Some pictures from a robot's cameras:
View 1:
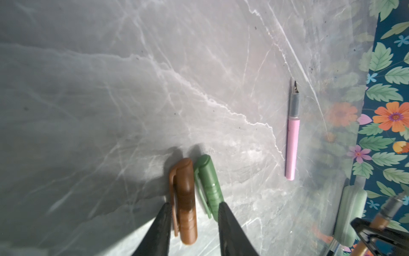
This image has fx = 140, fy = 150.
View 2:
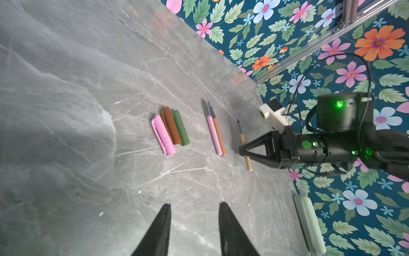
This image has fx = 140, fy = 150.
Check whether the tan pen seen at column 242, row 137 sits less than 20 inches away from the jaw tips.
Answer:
Yep.
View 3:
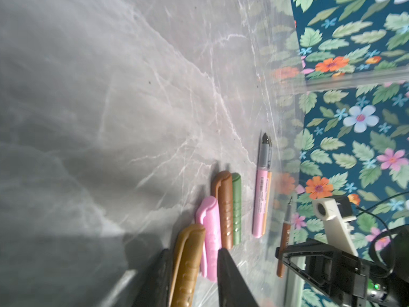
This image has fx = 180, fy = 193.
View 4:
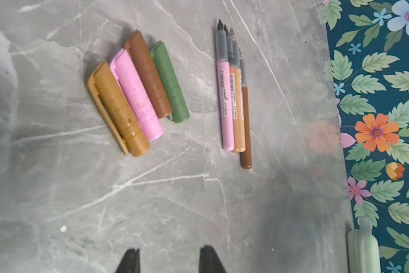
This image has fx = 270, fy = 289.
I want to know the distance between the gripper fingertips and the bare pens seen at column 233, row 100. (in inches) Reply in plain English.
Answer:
Approximately 7 inches.
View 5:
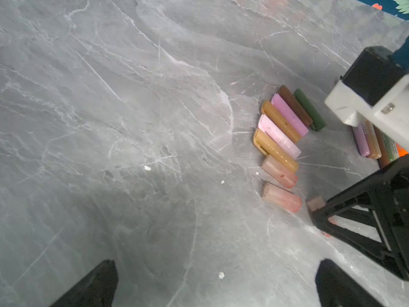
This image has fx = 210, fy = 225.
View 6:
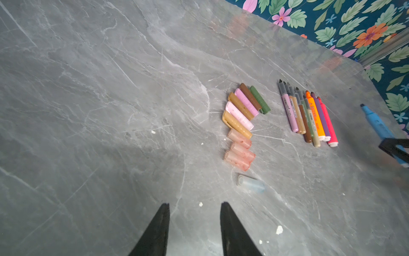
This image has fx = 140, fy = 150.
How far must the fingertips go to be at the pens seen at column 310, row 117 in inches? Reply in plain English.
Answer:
About 13 inches.
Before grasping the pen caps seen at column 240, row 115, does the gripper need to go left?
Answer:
Nope.
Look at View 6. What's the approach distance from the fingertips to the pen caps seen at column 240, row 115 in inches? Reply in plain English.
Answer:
Close to 6 inches.
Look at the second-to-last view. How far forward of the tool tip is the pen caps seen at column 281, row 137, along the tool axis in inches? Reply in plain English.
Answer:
Roughly 6 inches.
